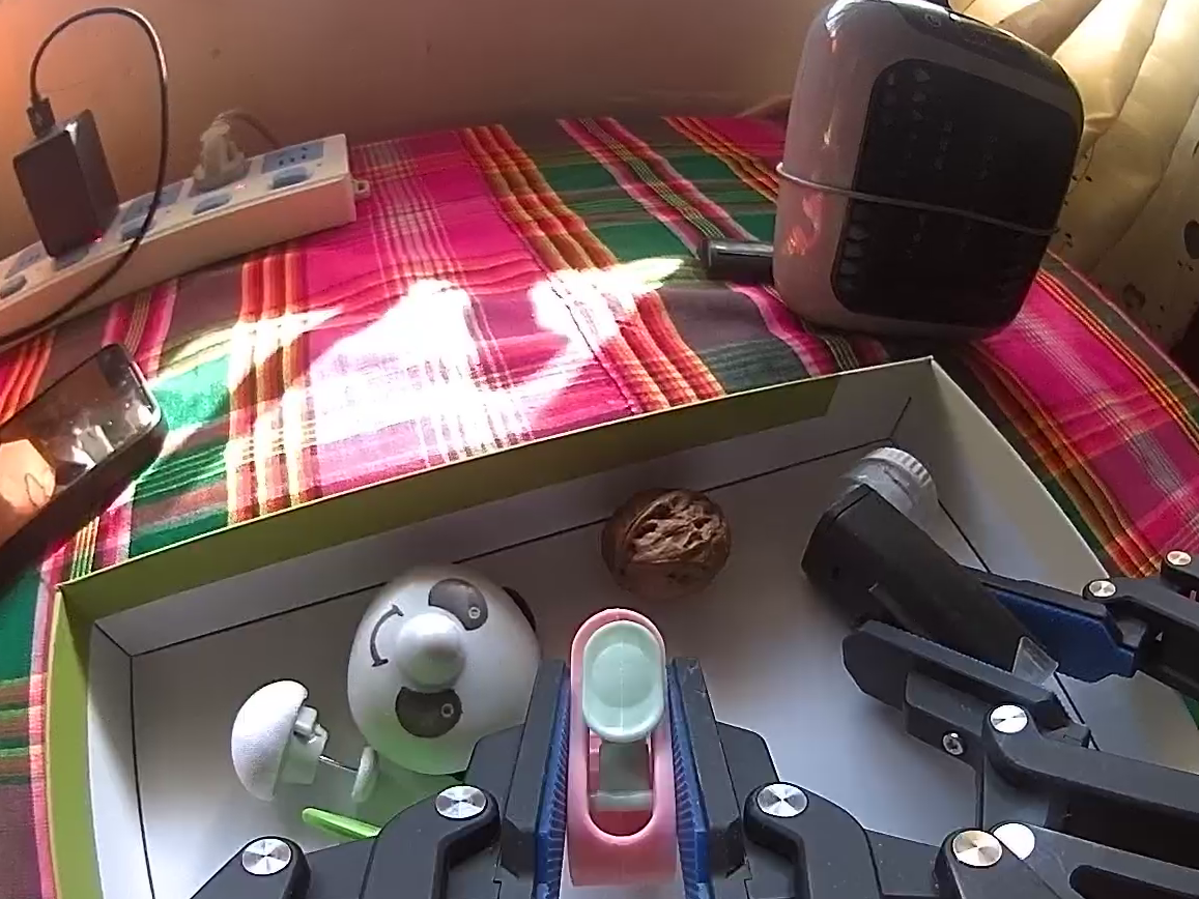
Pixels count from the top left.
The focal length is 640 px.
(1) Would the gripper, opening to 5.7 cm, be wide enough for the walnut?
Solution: Yes.
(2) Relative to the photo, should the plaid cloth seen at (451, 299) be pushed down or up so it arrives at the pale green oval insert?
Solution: Down.
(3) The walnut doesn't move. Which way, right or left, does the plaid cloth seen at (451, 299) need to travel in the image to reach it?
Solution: Right.
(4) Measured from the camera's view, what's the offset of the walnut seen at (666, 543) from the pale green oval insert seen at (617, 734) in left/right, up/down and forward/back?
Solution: 1.1 cm to the right, 3.0 cm up, 3.6 cm forward.
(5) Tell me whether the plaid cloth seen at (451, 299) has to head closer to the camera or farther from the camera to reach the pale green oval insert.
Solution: Closer.
